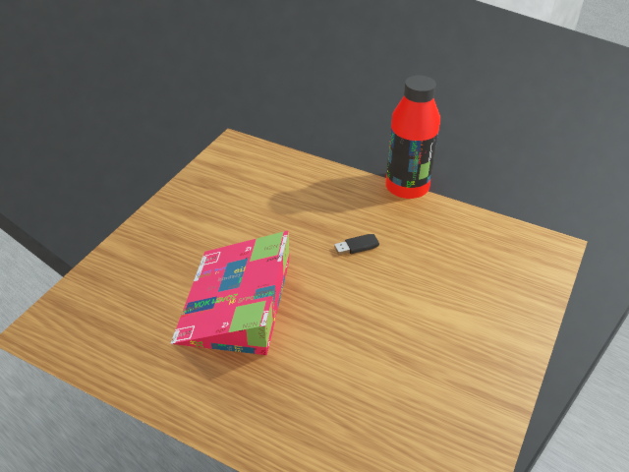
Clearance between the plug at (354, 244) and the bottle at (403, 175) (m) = 0.073
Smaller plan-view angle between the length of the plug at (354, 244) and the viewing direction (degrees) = 70
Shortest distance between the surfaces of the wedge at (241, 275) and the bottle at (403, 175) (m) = 0.150
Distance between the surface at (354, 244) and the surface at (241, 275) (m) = 0.121
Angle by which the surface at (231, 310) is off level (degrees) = 25
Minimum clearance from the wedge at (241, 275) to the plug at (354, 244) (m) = 0.047
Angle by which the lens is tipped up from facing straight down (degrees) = 47
